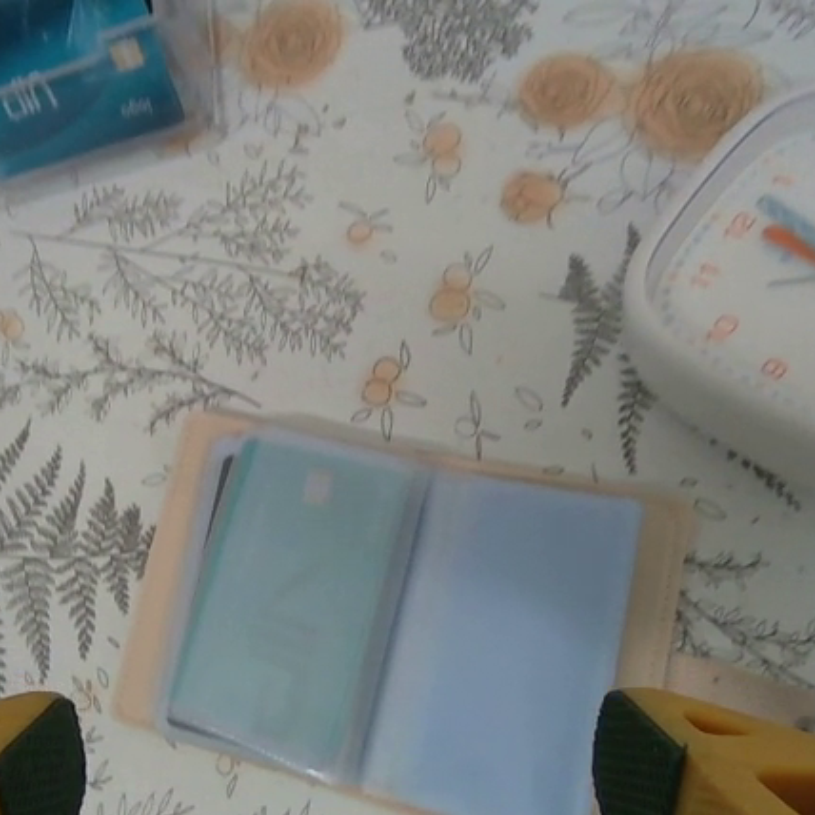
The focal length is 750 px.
**Question:** To line up the gripper with the white clock near x=800, y=286, which way, right or left, should the white clock near x=800, y=286 be moved in the camera's view?
**Answer:** left

**Question:** To tow the white clock near x=800, y=286 over to the credit cards near x=286, y=610, which way should the robot drag it, left or right?
**Answer:** left

